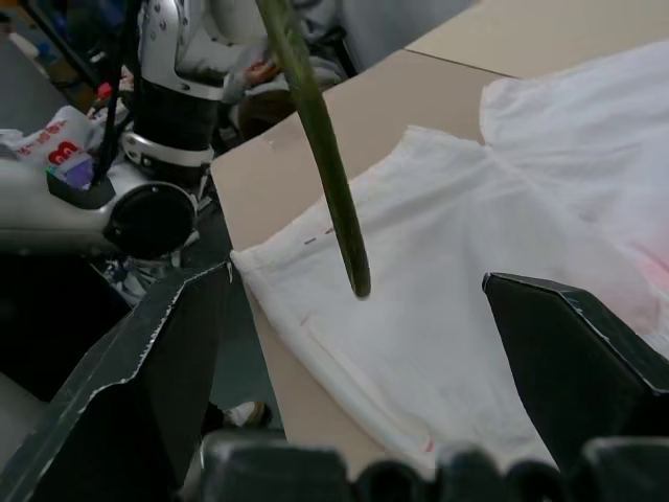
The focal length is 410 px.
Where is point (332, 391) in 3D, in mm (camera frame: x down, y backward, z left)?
(97, -283, -3)

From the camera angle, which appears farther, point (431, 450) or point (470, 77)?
point (470, 77)

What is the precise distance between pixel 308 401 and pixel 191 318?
0.779ft

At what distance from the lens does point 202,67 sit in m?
0.273

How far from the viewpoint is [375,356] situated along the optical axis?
0.282 m

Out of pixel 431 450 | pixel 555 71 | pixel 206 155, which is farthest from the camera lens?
pixel 555 71

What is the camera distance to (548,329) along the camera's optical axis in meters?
0.076

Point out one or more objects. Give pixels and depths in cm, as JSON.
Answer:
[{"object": "shorts", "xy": [502, 241], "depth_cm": 29.1}]

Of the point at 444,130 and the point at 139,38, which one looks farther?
the point at 444,130

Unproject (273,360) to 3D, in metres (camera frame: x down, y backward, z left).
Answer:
(0.088, -0.331, 0.044)

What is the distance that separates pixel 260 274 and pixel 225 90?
17.6 centimetres

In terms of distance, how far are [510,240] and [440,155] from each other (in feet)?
0.446

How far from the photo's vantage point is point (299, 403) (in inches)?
11.53

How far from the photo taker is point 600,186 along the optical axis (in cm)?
28.3

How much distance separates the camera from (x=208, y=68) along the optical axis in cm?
27.6

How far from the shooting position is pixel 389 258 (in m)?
0.340

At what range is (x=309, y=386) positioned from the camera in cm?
29.9
